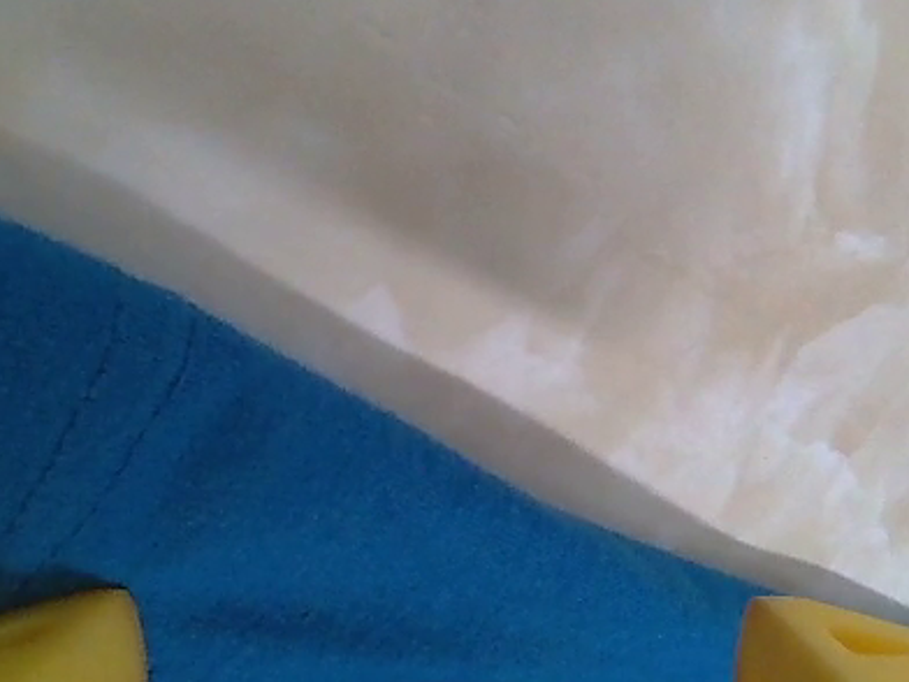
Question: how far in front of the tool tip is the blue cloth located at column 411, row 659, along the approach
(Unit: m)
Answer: Looks like 0.015m.

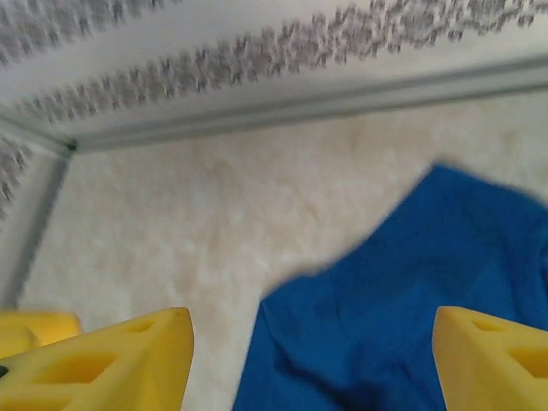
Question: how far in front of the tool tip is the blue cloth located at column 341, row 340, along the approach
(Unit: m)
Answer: Looks like 0.172m.

